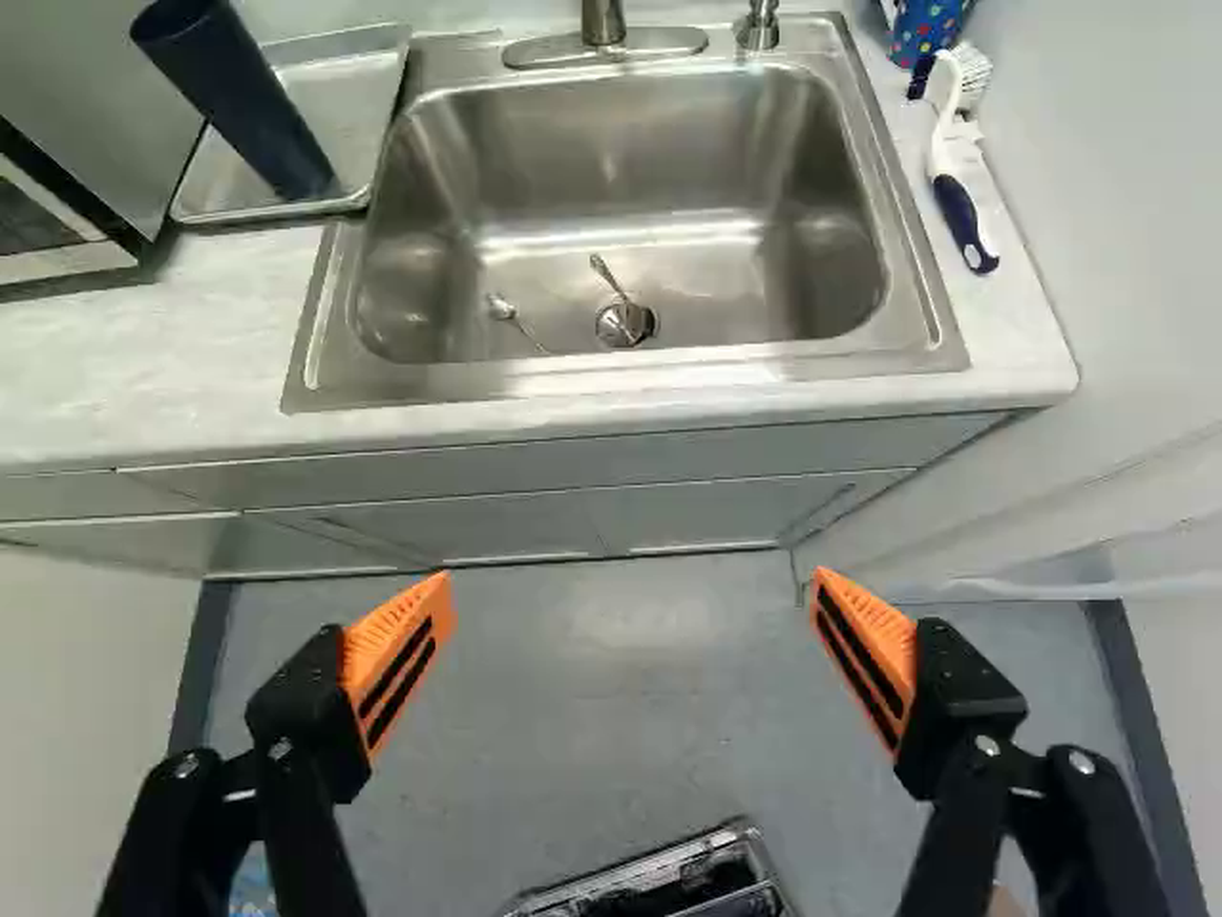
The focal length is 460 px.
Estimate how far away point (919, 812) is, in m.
1.050
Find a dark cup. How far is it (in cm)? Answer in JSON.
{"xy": [197, 39], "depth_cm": 37.0}
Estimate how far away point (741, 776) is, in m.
1.090
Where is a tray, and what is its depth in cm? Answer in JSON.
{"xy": [340, 77], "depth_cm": 58.9}
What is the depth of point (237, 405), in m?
0.440
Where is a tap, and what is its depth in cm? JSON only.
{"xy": [604, 27], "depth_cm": 54.5}
